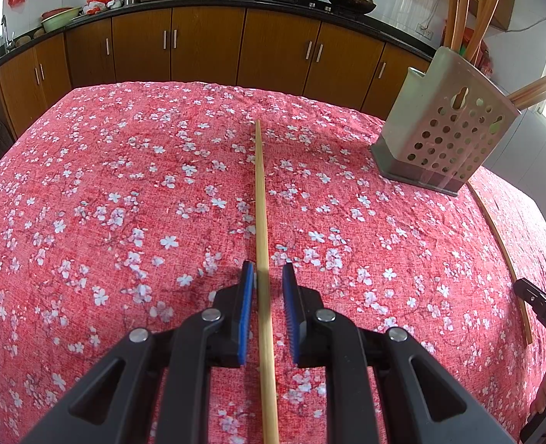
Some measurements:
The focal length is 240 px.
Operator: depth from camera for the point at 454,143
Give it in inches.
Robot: Around 6.8 in
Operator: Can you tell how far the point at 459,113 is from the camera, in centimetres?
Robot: Around 14.5 cm
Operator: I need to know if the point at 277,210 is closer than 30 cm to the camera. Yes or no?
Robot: Yes
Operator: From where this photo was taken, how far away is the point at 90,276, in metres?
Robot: Around 0.106 m
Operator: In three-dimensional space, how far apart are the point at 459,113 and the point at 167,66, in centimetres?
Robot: Around 136.3 cm
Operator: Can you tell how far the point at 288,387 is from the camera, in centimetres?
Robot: Around 9.6 cm
